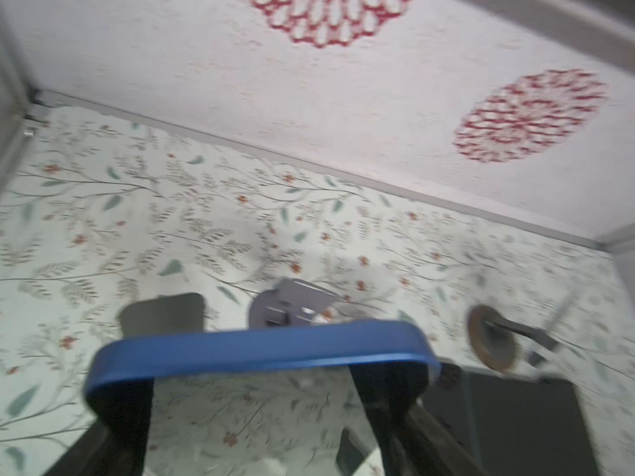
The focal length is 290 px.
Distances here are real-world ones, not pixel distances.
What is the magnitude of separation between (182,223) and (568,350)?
0.68m

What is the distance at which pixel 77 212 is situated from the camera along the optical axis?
1.085ft

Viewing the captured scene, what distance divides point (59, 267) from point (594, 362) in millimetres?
846

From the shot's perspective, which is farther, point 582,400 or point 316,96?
point 582,400

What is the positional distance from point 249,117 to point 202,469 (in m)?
0.46

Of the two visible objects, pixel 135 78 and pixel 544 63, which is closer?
pixel 135 78

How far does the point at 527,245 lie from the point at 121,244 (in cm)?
73.6

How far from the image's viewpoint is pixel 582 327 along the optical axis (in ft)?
2.07

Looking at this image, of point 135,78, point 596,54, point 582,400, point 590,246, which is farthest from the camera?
point 590,246

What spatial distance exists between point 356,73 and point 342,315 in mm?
316

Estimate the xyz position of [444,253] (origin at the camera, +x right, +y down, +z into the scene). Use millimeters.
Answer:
(216, 24, 565)

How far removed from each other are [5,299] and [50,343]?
0.07 meters

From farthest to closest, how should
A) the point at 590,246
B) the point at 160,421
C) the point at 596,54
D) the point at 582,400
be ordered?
the point at 590,246 → the point at 582,400 → the point at 596,54 → the point at 160,421

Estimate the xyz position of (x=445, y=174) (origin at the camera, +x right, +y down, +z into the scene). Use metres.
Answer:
(0.235, -0.113, 0.604)

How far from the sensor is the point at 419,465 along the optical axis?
2.68 inches

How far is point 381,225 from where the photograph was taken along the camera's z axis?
20.93 inches

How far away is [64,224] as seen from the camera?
32.0cm

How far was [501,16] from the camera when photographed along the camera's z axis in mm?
364

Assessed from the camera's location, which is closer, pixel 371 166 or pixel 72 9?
pixel 72 9

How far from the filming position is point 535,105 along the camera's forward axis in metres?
0.47

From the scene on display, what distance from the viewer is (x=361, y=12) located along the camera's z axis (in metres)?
0.34

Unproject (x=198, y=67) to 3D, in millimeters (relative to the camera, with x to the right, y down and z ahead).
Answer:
(-167, -223, 381)

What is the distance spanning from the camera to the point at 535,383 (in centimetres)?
52.6
